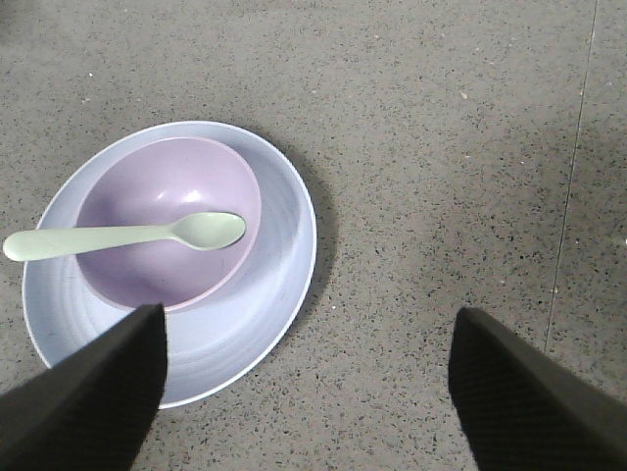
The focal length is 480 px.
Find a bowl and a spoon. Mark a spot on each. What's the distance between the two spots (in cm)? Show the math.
Bowl: at (170, 179), depth ≈ 40.3 cm
Spoon: at (203, 231), depth ≈ 37.8 cm
Gap across the image ≈ 5.4 cm
Depth gap = 40.3 - 37.8 = 2.5 cm
Straight-line distance = √(gap across the image² + depth gap²) = √(5.4² + 2.5²) = 6.0 cm
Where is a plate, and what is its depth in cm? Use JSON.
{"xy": [220, 336], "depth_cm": 34.7}
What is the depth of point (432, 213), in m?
0.375
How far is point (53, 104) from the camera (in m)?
0.489
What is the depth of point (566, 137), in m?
0.388
